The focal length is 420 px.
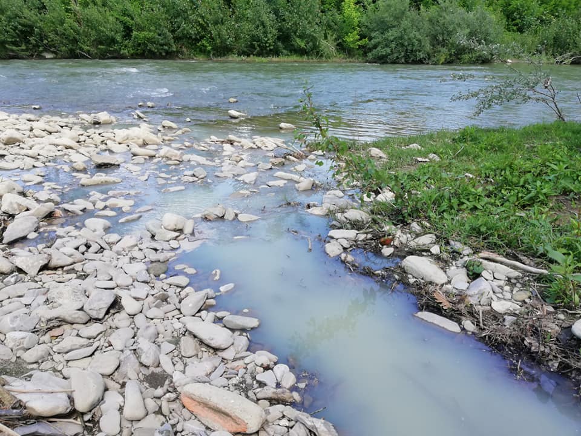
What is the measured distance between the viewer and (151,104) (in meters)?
11.6

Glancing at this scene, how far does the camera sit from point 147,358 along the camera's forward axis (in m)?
2.62

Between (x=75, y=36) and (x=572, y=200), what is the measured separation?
28.3 m

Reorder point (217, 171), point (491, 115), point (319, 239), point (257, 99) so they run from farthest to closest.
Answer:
point (257, 99)
point (491, 115)
point (217, 171)
point (319, 239)

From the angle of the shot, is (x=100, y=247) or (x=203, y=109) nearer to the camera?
(x=100, y=247)

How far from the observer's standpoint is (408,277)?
362 cm

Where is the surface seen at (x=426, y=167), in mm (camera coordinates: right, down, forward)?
(1755, -653, 5461)

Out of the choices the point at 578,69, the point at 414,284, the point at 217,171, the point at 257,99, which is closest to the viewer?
the point at 414,284

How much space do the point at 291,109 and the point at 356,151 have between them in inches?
197

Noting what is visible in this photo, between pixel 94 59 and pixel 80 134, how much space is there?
67.8ft

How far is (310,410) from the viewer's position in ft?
7.85

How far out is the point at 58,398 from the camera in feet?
7.09

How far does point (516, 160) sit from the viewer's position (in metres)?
5.32

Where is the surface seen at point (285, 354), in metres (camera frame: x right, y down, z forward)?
(-0.03, 0.91, 2.81)

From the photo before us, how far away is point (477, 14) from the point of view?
82.2 ft

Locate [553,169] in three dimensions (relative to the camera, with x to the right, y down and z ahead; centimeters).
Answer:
(309, -57, 496)

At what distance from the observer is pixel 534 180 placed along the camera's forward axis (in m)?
4.75

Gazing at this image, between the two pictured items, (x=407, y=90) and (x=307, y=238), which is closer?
(x=307, y=238)

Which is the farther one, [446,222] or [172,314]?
[446,222]

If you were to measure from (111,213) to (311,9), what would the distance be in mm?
27396

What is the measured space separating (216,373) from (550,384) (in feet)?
6.75

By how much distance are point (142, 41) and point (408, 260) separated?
1045 inches

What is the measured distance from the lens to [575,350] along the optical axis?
2750 millimetres
